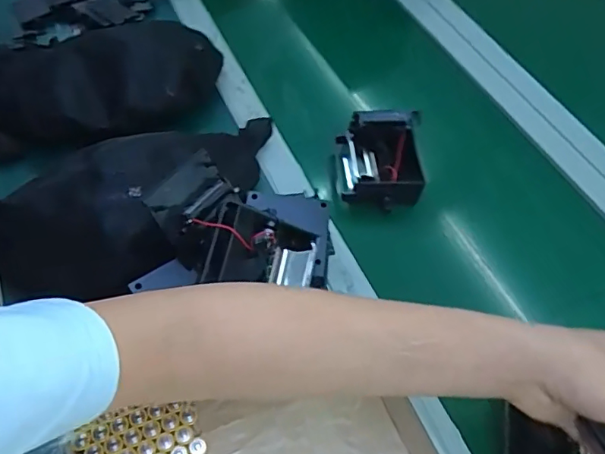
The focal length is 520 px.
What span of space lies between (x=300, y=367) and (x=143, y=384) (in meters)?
0.099

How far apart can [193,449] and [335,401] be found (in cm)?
12.9

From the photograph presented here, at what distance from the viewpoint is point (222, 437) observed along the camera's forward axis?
0.429 meters

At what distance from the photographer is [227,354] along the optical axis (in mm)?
325

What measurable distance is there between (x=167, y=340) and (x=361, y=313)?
0.416ft

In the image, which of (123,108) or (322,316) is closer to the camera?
(322,316)

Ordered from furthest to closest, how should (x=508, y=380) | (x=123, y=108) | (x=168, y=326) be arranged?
(x=123, y=108) → (x=508, y=380) → (x=168, y=326)

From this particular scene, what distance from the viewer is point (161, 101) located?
574 mm

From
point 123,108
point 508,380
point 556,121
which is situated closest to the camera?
point 508,380

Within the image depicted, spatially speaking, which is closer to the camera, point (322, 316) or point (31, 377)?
point (31, 377)

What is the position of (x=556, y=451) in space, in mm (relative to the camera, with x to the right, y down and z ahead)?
(220, 194, 462)

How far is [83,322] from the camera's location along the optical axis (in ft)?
0.947

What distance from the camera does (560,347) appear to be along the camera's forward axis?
0.343 meters

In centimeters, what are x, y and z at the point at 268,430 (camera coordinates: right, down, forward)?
(-2.9, 17.0, 43.3)

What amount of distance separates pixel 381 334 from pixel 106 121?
15.22 inches

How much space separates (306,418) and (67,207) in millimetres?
279

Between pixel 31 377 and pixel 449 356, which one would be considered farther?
pixel 449 356

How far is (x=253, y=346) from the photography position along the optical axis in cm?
32.8

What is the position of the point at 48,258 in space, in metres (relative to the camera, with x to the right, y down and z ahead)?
(-0.218, 0.027, 0.433)

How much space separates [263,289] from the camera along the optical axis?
1.158ft

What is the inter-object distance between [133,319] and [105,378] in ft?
0.152

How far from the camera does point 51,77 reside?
583mm

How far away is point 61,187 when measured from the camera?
0.468 metres
